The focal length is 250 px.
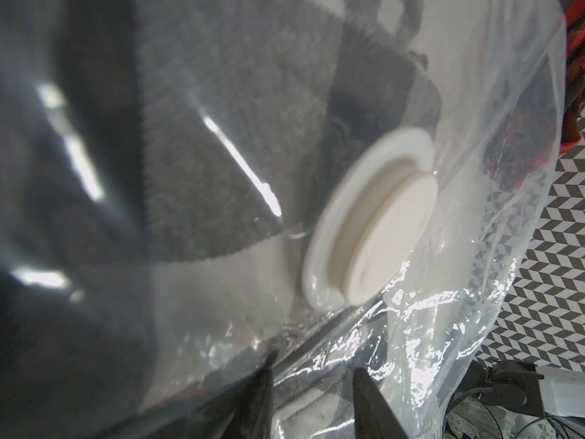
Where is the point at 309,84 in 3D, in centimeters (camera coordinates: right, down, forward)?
(0.4, -3.1, 6.2)

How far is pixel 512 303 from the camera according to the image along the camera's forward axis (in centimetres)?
63.1

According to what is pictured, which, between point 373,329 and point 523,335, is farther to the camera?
point 523,335

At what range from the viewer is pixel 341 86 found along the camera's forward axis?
2.70 inches

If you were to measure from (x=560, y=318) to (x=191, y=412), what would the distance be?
837 mm

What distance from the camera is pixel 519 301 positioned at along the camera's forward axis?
622 millimetres

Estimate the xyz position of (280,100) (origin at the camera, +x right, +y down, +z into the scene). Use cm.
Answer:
(-0.3, -2.6, 5.8)

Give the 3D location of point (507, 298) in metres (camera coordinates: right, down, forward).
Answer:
(0.545, 0.188, 0.637)

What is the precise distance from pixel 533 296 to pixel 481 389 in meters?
0.34

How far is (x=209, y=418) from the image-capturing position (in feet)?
0.26

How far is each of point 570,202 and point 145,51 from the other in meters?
0.78

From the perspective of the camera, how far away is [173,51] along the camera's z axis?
0.04m

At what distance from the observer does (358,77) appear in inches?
2.85

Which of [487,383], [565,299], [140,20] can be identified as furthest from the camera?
[565,299]

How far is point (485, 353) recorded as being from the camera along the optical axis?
69.9cm

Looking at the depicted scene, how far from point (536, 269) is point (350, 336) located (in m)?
0.71

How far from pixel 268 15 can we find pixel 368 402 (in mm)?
95

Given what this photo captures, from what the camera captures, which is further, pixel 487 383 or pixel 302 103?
pixel 487 383

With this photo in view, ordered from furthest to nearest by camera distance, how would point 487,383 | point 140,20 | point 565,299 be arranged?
point 565,299, point 487,383, point 140,20

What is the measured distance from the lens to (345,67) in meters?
0.07

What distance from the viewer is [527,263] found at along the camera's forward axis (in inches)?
23.45

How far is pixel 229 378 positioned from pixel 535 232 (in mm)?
756

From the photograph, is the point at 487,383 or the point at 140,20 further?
the point at 487,383
